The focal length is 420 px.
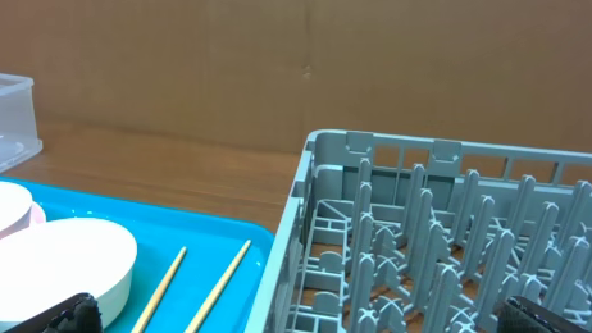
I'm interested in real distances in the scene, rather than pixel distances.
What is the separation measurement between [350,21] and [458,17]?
0.458ft

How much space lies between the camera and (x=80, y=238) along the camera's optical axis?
0.367m

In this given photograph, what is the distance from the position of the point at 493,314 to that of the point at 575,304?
71mm

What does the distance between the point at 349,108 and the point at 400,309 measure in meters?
0.358

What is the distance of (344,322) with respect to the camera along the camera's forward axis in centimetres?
33.7

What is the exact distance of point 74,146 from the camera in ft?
2.129

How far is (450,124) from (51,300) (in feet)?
1.692

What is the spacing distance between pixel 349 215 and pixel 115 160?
0.358 meters

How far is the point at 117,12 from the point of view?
2.122 feet

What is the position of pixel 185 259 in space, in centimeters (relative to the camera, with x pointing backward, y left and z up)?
(-40.6, 10.8, -9.1)

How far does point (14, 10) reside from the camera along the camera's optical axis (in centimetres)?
69.3

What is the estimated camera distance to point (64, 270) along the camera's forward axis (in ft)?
1.158

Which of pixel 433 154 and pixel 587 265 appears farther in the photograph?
pixel 433 154

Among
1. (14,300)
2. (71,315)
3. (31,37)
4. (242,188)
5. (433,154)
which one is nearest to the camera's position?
(71,315)

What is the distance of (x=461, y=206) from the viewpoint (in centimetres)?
43.3

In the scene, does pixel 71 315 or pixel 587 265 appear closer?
pixel 71 315

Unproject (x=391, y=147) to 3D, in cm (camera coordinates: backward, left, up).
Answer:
(-50.0, -11.5, 2.2)

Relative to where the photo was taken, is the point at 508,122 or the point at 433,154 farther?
the point at 508,122

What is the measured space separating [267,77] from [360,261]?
1.369ft

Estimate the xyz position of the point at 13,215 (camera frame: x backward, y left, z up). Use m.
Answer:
(-0.398, 0.272, -0.047)

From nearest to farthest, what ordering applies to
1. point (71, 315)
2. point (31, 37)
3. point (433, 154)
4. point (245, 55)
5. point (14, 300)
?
point (71, 315)
point (14, 300)
point (433, 154)
point (245, 55)
point (31, 37)

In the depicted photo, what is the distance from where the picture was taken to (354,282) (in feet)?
0.914

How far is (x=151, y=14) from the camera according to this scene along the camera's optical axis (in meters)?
0.634
